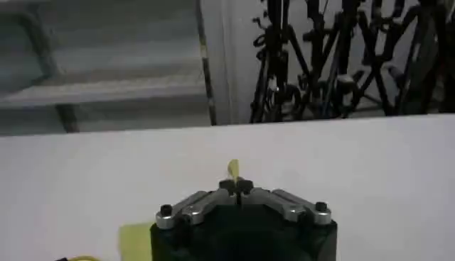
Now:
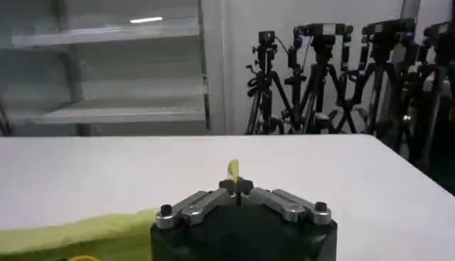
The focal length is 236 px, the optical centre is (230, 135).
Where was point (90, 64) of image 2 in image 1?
[60, 28]
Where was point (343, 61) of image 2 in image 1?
[375, 6]
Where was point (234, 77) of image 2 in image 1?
[236, 34]
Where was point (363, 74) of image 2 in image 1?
[399, 22]
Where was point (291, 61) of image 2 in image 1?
[310, 9]
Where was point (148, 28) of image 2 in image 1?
out of view
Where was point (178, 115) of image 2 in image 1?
[172, 89]
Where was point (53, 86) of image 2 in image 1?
[17, 59]
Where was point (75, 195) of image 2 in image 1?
out of view
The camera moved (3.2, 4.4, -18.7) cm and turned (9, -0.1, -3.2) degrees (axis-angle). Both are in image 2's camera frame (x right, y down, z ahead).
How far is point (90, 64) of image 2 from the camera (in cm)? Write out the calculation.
Match in image 1: (60, 28)
Lens distortion: small
Without the rotation = (60, 28) rotated by (-9, 0.1, 3.2) degrees = (75, 62)
Disparity in x = 75 - 90 = -15 px
Pixels from centre = 75 - 230 = -155 px
Depth = (focal length · move right - pixels from centre · move ahead) / disparity = (236 · 3.2 - (-155) · (-18.7)) / (-15) = (755.2 - 2898.5) / (-15) = -2143.3 / (-15) = 142.9 cm
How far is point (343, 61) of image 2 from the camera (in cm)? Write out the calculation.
Match in image 1: (375, 6)
Lens distortion: small
Without the rotation = (375, 6) rotated by (-9, 0.1, 3.2) degrees = (372, 58)
Disparity in x = 372 - 343 = 29 px
Pixels from centre = 372 - 230 = 142 px
Depth = (focal length · move right - pixels from centre · move ahead) / disparity = (236 · 3.2 - 142 · (-18.7)) / 29 = (755.2 - (-2655.4)) / 29 = 3410.6 / 29 = 117.6 cm
